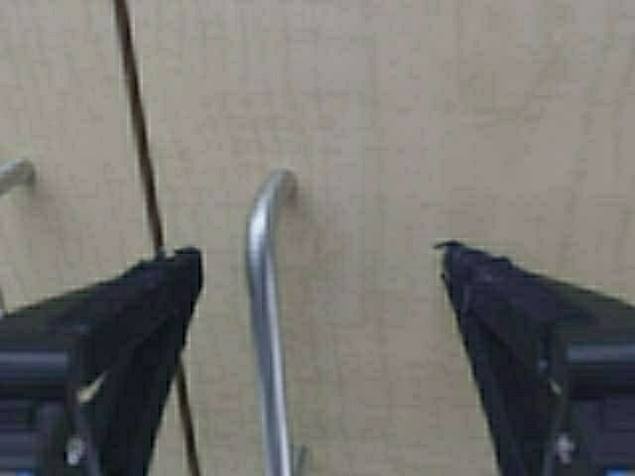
In camera coordinates, the spot at (318, 400) has a depth of 20 cm.
Relative to the camera, the spot at (385, 392) sits at a depth of 19 cm.
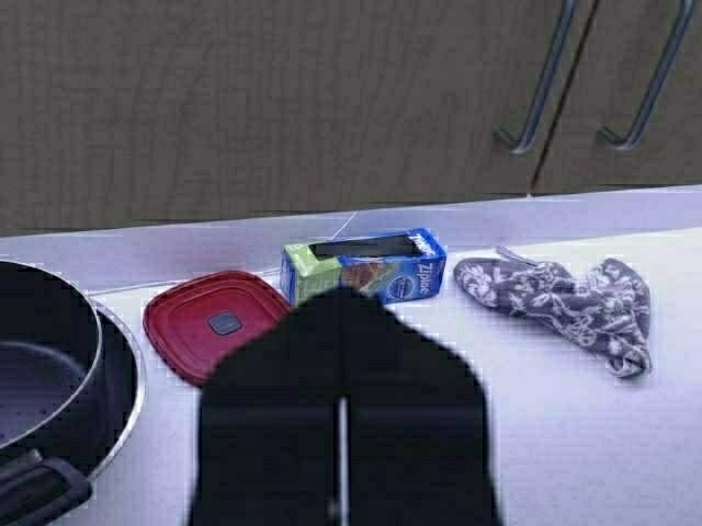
In camera coordinates, the spot at (596, 495) has a depth of 69 cm.
Relative to the camera, the spot at (180, 155) sits at a depth of 38 cm.
